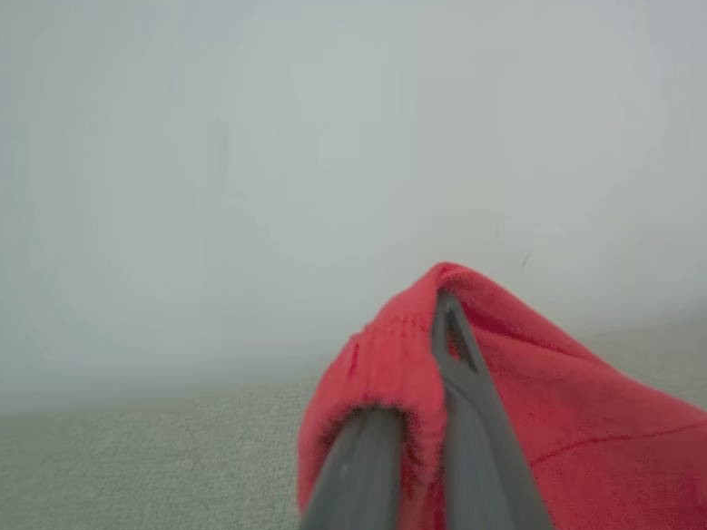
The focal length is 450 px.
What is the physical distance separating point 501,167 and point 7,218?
0.444m

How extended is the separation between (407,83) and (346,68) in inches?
2.10

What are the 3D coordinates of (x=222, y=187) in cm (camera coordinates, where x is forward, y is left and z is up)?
(41.8, 11.4, 6.8)

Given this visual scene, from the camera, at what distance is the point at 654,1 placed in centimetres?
36.2

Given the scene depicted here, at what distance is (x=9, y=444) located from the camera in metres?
0.275

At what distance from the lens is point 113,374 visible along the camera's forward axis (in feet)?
1.586

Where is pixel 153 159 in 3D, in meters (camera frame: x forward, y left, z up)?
(0.406, 0.167, 0.089)

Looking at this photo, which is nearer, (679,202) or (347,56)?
(347,56)

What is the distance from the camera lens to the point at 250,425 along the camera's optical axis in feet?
0.878

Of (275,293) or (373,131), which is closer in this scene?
(373,131)

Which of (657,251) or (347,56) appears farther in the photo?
(657,251)

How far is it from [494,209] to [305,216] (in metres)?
0.187

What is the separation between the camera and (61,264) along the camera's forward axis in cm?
43.7

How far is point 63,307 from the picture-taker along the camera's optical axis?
0.452 m

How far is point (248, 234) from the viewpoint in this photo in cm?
43.6

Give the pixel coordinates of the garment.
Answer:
[653,492]

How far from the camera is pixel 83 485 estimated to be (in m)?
0.242

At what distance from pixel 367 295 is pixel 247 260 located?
123 millimetres
